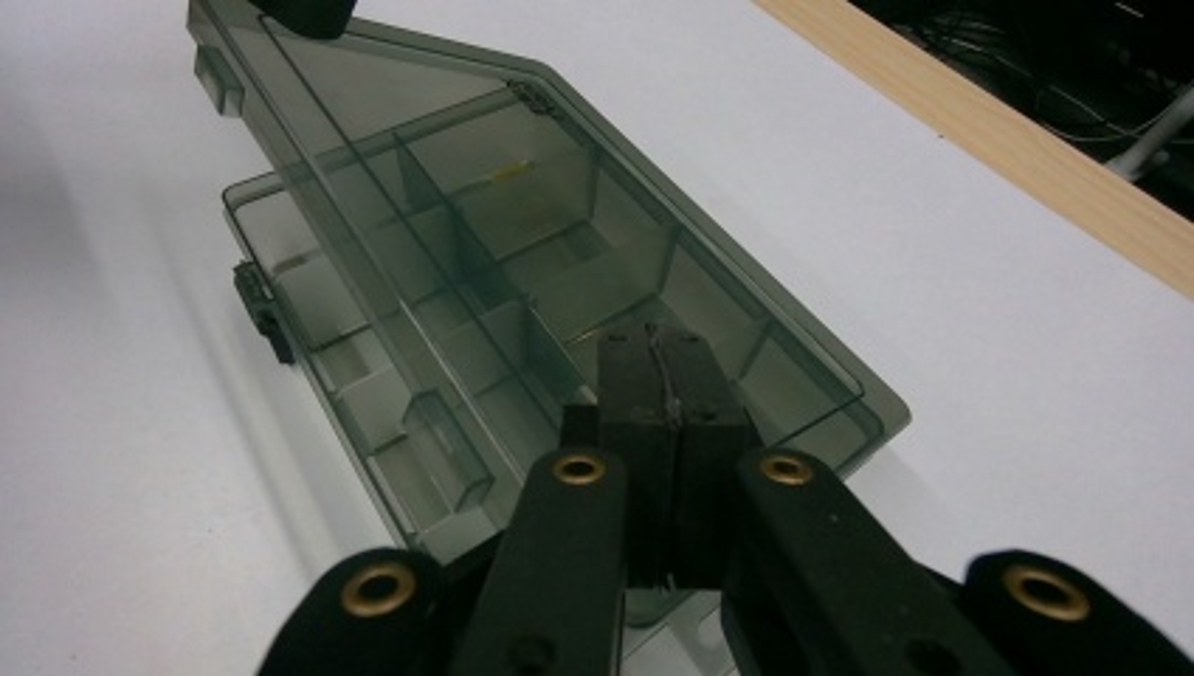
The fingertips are 10.3 centimetres off the table.
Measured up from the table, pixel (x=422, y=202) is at 4.3 centimetres.
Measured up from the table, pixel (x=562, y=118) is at 4.3 centimetres.
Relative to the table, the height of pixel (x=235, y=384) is 0.0 centimetres.
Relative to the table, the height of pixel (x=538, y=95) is 4.3 centimetres.
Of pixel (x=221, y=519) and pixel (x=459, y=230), pixel (x=221, y=519) is lower.
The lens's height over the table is 19.9 centimetres.
